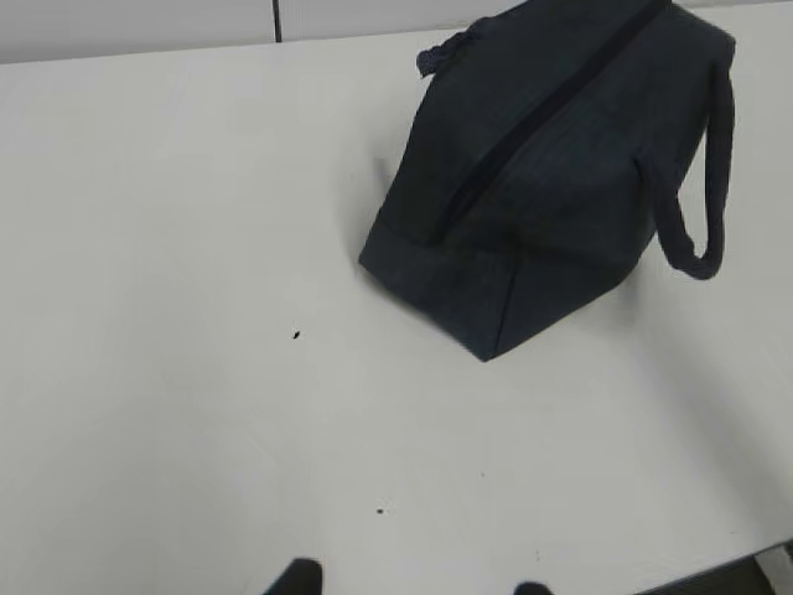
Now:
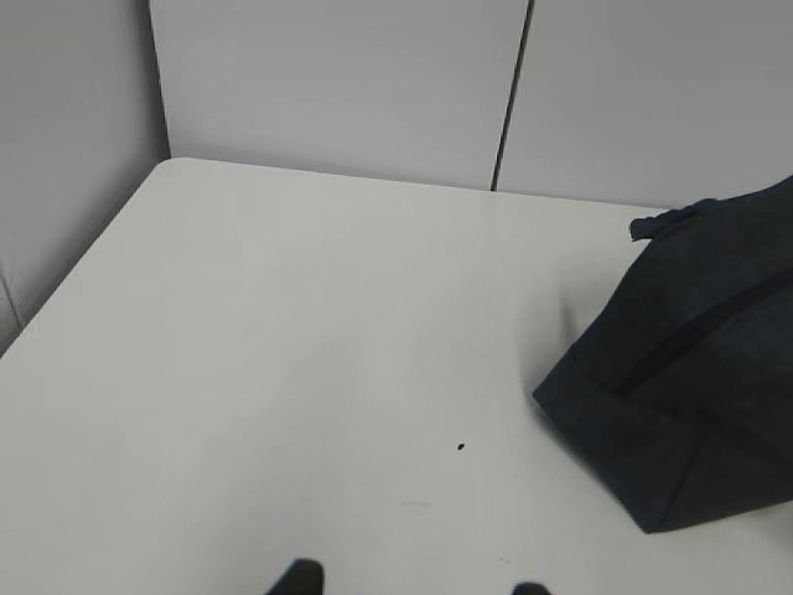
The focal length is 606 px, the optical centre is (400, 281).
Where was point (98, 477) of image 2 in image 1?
out of view
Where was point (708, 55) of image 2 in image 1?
out of view
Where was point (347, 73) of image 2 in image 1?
out of view
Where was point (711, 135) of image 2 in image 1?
out of view
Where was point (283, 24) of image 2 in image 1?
out of view
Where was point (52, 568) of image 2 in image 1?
out of view
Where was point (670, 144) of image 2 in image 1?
out of view
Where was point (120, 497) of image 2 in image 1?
out of view
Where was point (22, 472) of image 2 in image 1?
out of view
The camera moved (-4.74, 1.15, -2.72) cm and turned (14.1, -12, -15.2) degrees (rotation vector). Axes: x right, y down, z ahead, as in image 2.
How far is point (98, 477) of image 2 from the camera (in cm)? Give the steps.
Same point in image 1: out of view, so can't triangulate
Depth ≈ 38.4 cm
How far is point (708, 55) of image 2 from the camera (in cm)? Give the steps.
Same point in image 1: out of view, so can't triangulate
Depth ≈ 57.5 cm
